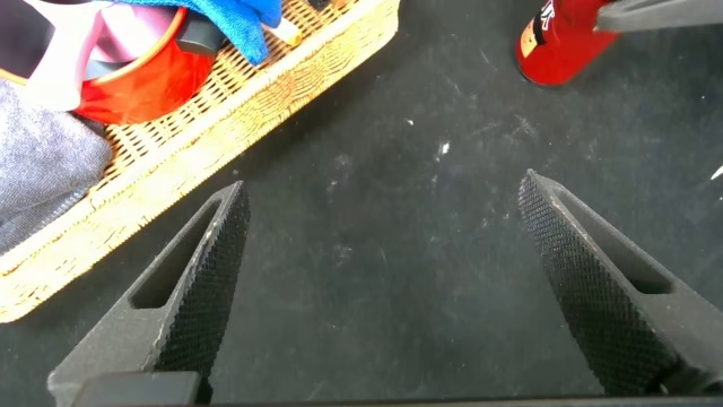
**Is the surface at column 19, row 49 nearer the camera than the surface at column 691, row 118, or is it the reverse? Answer in JSON.**
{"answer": "surface at column 19, row 49"}

**How far do you reckon the surface at column 99, row 85 is from the surface at column 19, row 49 (mm)? Answer in JSON.**
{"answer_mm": 88}

**Quick one: the surface at column 99, row 85 nearer the lens than the surface at column 460, row 352? Answer in JSON.**
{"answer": true}

